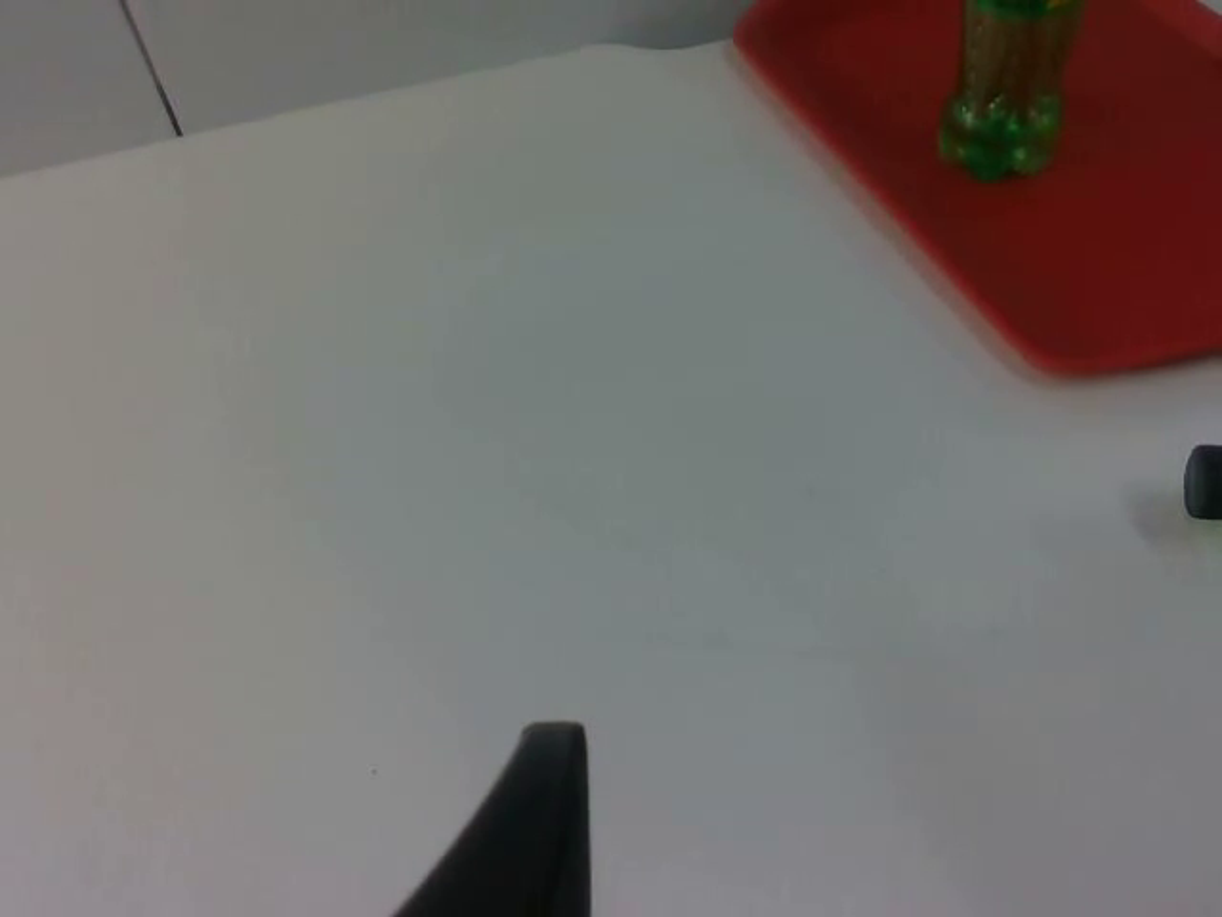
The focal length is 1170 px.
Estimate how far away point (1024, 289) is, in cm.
57.0
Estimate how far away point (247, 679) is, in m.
0.47
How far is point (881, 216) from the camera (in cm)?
61.9
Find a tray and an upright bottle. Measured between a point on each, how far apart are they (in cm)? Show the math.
Tray: pixel (1091, 247), depth ≈ 58.6 cm
Upright bottle: pixel (1005, 86), depth ≈ 58.8 cm
Difference in the image plane ≈ 9.1 cm
Depth difference = 58.8 - 58.6 = 0.2 cm
Straight-line distance = sqrt(difference in the image plane^2 + depth difference^2) = sqrt(9.1^2 + 0.2^2) = 9.1 cm
